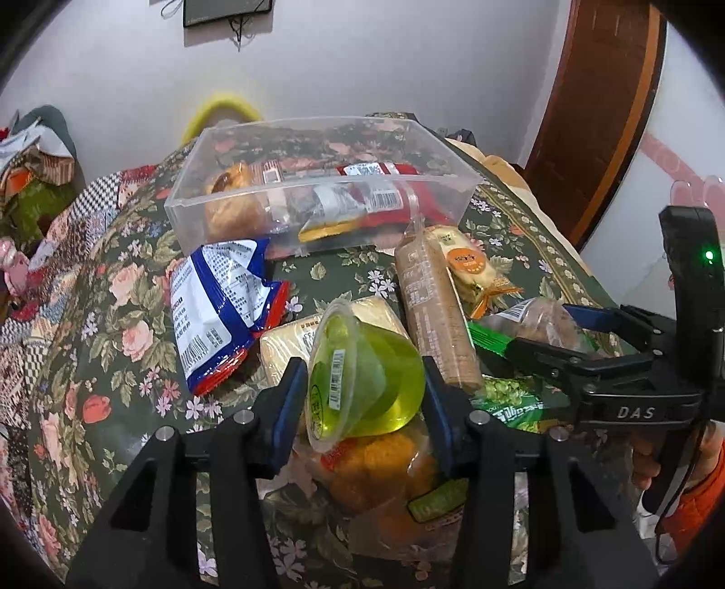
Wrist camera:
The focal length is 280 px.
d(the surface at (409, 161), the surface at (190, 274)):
28 cm.
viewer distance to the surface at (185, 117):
92 cm.
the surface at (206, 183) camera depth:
22 cm.
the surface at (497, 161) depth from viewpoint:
42 cm.
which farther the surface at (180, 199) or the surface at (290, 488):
The surface at (180, 199).
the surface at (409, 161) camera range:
31 cm.
